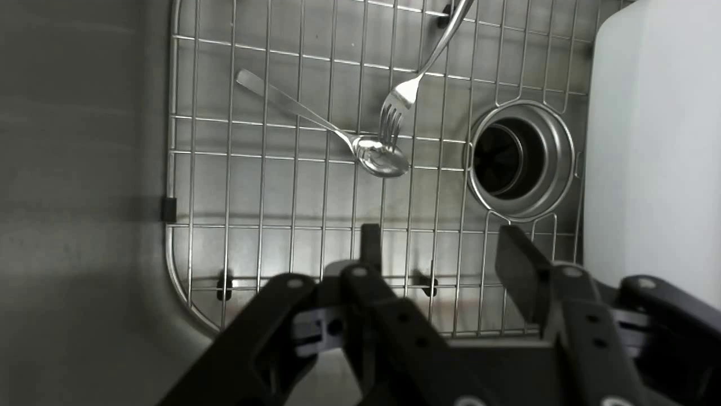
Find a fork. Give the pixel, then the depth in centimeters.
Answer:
(416, 80), 37.1 centimeters

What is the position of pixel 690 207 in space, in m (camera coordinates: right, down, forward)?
(0.235, 0.002, 0.298)

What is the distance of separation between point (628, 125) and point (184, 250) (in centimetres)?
39.1

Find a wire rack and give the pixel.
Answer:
(174, 136)

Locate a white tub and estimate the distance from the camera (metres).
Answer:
[656, 141], 0.328 metres

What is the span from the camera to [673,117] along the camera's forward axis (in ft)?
1.03

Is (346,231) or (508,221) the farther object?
(508,221)

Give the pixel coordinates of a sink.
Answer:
(79, 158)

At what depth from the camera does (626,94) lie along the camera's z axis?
14.24 inches

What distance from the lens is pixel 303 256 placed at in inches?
14.56

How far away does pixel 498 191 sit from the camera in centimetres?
44.2

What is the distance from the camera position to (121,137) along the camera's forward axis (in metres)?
0.27

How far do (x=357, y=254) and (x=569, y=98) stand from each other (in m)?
0.27

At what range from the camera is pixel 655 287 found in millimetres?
114

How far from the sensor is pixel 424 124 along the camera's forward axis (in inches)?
15.27

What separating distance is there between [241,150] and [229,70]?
0.07m

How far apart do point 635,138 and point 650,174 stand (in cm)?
3.6

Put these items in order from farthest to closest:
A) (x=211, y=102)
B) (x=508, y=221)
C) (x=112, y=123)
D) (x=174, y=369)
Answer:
1. (x=508, y=221)
2. (x=211, y=102)
3. (x=174, y=369)
4. (x=112, y=123)

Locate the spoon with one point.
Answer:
(338,131)

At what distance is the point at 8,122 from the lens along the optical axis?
18.7 cm

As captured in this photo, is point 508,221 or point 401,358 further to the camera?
point 508,221

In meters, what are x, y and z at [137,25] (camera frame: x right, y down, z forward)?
(-0.161, -0.127, 0.294)
